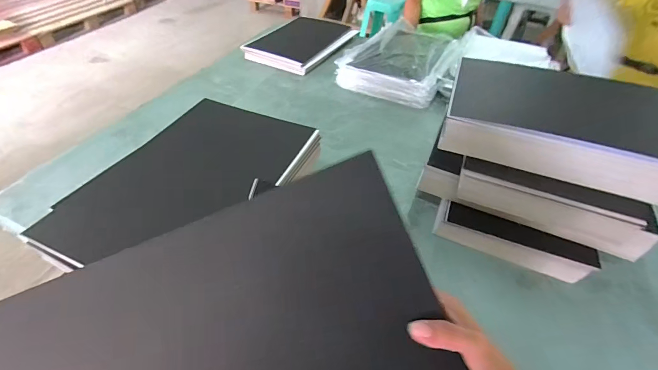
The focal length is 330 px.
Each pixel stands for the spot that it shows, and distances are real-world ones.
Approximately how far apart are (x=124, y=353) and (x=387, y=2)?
2.678 m

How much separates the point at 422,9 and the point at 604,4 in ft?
1.970

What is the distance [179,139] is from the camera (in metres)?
0.594

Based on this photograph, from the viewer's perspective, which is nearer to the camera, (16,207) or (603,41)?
(16,207)

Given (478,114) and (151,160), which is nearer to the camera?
(151,160)

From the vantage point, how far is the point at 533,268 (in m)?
0.601

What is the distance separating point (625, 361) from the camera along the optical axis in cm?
50.4

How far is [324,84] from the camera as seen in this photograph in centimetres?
106.1

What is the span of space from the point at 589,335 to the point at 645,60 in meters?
1.007

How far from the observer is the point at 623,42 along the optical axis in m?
1.084

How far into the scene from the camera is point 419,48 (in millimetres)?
1092

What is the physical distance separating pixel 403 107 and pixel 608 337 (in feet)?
2.335

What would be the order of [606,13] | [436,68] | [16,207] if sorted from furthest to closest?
[606,13] → [436,68] → [16,207]

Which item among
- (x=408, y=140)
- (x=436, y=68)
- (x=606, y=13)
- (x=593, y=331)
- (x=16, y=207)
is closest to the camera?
(x=593, y=331)

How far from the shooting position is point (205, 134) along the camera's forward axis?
606 millimetres

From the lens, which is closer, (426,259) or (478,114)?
(426,259)

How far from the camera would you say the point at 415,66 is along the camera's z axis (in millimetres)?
992

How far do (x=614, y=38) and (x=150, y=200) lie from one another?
145.2 cm

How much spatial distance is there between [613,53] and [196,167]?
1.360m

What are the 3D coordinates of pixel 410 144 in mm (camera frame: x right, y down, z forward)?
(216, -108, 875)

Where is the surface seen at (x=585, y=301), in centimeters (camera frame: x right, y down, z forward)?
(43.2, 19.6, 56.0)

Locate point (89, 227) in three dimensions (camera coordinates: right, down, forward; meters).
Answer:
(-0.394, 0.070, 0.541)

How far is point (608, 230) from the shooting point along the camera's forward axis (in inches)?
20.15
